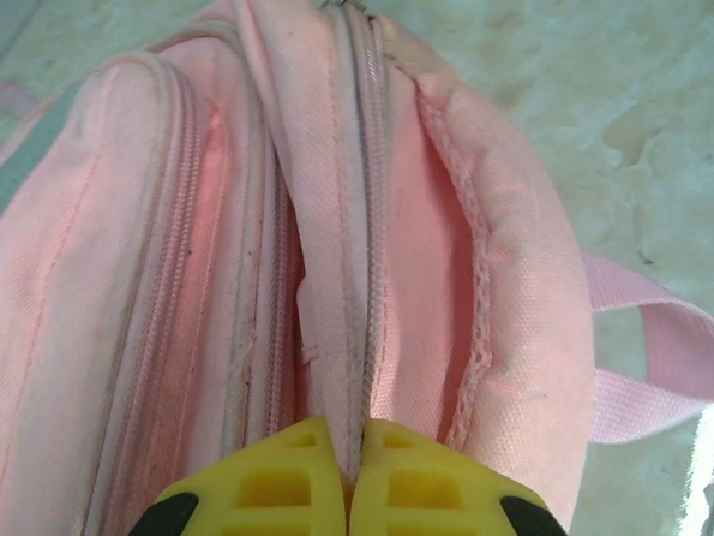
Operator: distance from camera to the spot at (x=178, y=358)? Reply in plain English.
Robot: I'd say 11.7cm.
Operator: Distance of the spot at (x=37, y=19) from the lens? Reply in plain English.
Robot: I'd estimate 52.8cm.
Operator: How far is the spot at (x=245, y=209) from me, looking through this camera? Reply in plain English.
Robot: 12.4cm or so.
